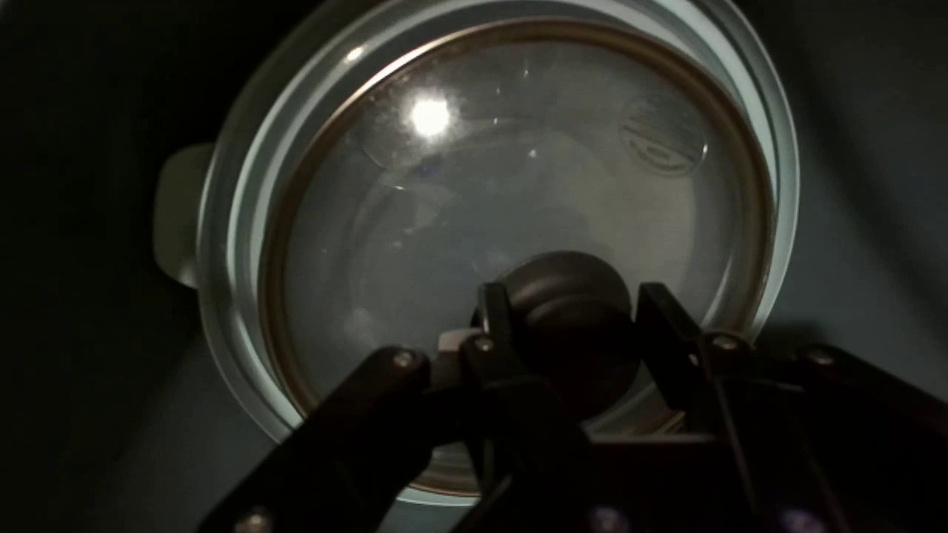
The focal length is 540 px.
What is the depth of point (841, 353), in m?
0.120
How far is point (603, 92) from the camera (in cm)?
19.0
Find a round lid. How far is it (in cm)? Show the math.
Pixel: (541, 138)
Edges: (265, 242), (760, 150)
Size in pixels = sqrt((760 - 265)^2 + (242 - 150)^2) = 503 px
Physical size: about 17.7 cm
Depth = focal length * physical size / size in pixels = 540 * 17.7 / 503 = 19.0 cm
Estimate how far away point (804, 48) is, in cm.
19.8
